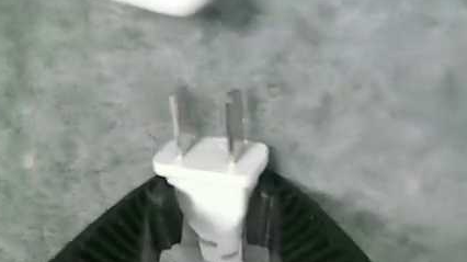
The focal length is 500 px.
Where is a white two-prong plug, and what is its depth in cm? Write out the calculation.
Position in the image: (214, 172)
Edge pixels: (154, 171), (251, 192)
Size in pixels = √((251 - 154)² + (192 - 171)²) = 99 px
True size ≈ 2.4 cm
Distance from the camera = focal length × true size / size in pixels = 500 × 2.4 / 99 = 12.1 cm
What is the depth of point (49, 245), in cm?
16.1
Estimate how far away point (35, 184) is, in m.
0.15
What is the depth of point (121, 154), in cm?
14.3
